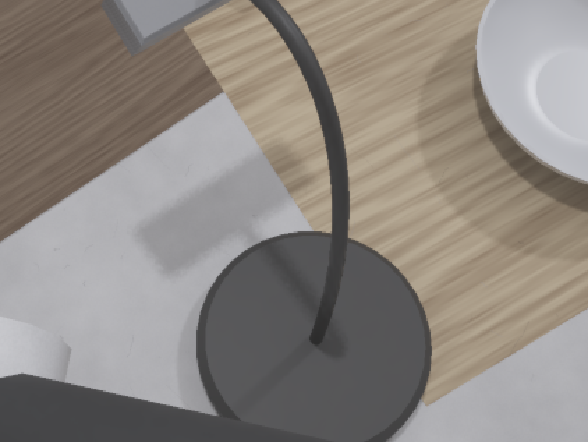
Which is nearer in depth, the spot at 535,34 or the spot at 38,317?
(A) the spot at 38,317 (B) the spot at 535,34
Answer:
A
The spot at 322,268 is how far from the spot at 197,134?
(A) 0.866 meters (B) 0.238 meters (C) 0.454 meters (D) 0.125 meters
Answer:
D
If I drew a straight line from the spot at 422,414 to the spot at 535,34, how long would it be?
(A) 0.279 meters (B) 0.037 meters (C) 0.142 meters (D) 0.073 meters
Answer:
A
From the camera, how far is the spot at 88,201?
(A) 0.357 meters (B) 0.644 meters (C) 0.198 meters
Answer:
B
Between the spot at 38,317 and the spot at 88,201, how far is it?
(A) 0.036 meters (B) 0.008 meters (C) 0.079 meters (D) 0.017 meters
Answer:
C
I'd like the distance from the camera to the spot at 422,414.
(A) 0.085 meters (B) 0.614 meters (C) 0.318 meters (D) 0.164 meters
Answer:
B
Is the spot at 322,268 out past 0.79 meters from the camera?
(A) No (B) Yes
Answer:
A
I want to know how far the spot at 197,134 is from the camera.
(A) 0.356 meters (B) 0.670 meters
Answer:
B
